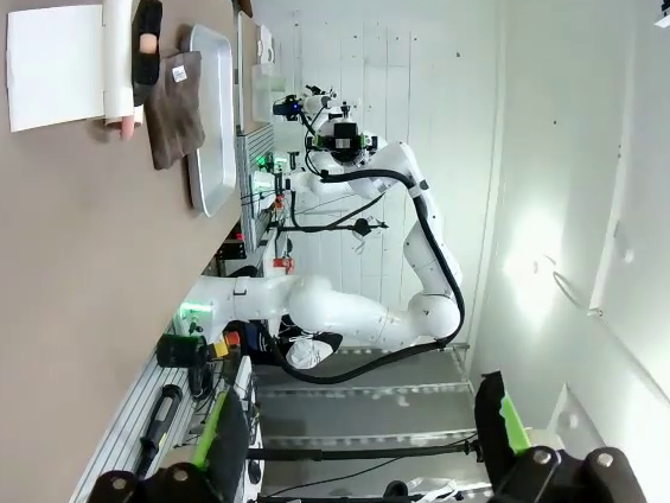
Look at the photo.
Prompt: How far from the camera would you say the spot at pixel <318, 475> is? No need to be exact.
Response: Roughly 2.9 m.

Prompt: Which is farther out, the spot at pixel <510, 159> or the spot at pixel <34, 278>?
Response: The spot at pixel <510, 159>.

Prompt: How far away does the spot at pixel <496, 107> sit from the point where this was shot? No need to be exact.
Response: Roughly 3.3 m.

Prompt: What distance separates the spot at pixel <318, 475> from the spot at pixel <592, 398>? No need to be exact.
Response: Roughly 2.0 m.

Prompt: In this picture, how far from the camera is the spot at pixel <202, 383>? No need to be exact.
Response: Roughly 1.1 m.

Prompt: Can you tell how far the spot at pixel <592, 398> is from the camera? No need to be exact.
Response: Roughly 2.0 m.

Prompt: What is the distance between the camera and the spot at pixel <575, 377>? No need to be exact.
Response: Roughly 2.2 m.

